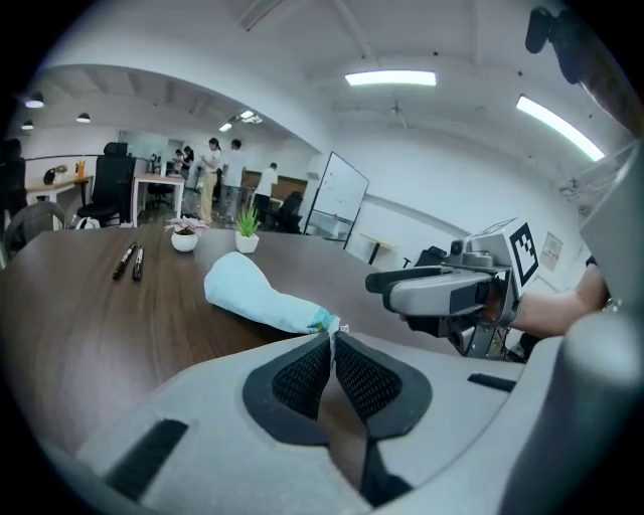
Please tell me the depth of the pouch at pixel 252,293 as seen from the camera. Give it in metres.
0.196 m.
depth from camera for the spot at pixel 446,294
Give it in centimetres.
11.6 cm.
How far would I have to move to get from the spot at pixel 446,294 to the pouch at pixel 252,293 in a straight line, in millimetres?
229 mm.
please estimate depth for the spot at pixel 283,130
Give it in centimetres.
239.7 cm.
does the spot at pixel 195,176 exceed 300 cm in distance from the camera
Yep.
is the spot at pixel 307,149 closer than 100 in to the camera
Nope.
